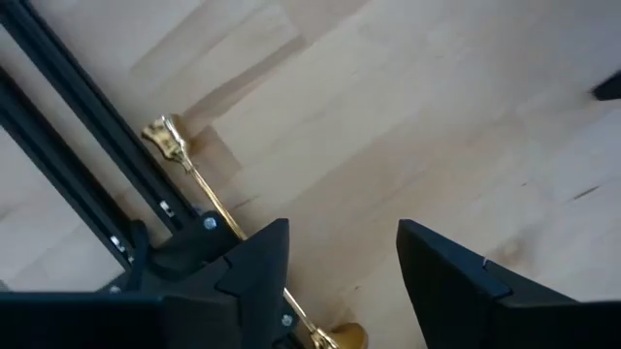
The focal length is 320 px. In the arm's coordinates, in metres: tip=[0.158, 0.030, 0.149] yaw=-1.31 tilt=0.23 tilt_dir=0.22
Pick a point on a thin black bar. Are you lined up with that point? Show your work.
Thin black bar: pixel (50, 56)
Going straight down, the gripper lands at: (324, 177)
Offset right in the picture: about -0.221 m
Offset up in the picture: about 0.100 m
Picture right, in the arm's axes = (cos(yaw), sin(yaw)) = (cos(-1.31), sin(-1.31)) = (0.258, -0.966)
Picture up, in the arm's axes = (-sin(yaw), cos(yaw)) = (0.966, 0.258)
Move = offset right * picture right + offset up * picture up = -0.221 * (0.258, -0.966) + 0.100 * (0.966, 0.258) = (0.040, 0.239) m
New position = tip + move = (0.158, 0.030) + (0.040, 0.239) = (0.198, 0.269) m
Distance to move = sqrt(0.040^2 + 0.239^2) = 0.242 m
Lined up (within 0.02 m)? 0.242 >= 0.02, so no
